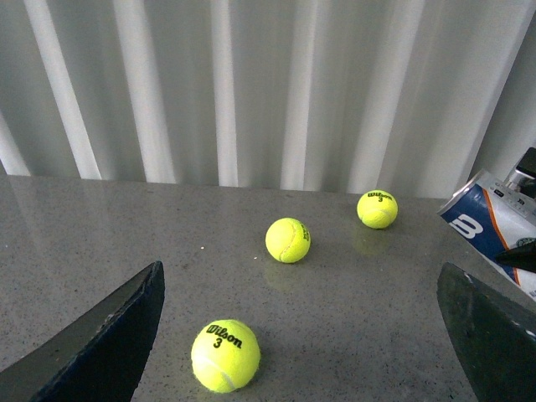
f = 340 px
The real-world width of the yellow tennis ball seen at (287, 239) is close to 6 centimetres.
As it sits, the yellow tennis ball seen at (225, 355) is 6 centimetres tall.
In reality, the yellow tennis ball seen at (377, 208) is 7 centimetres wide.
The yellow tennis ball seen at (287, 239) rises 7 centimetres from the table.
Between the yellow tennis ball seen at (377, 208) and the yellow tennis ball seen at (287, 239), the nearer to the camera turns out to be the yellow tennis ball seen at (287, 239).
